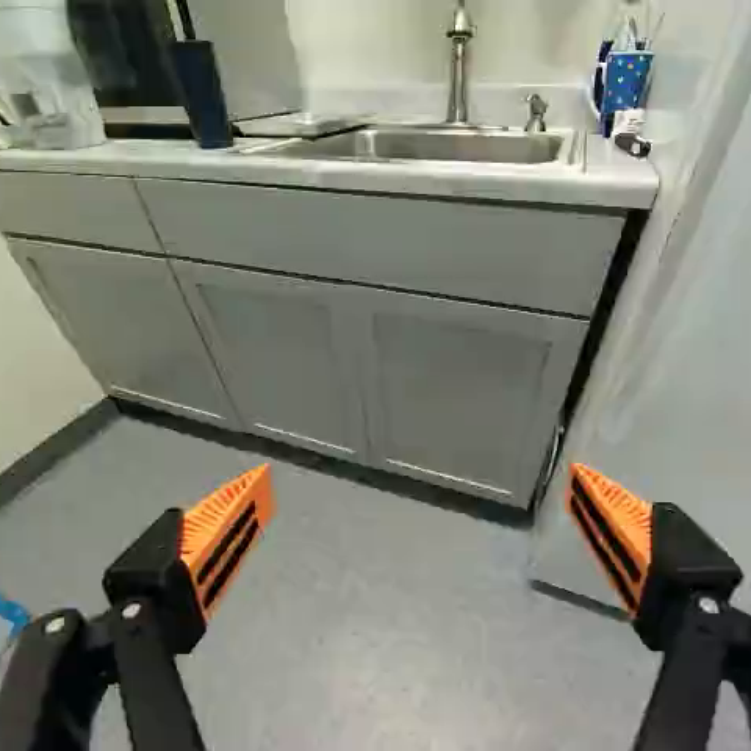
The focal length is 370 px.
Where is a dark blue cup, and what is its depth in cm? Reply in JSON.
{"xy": [205, 97], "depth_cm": 68.6}
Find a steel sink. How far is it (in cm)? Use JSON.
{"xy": [441, 147], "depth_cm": 94.2}
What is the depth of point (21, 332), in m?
1.088
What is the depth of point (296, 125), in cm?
91.0
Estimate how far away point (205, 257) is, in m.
0.805
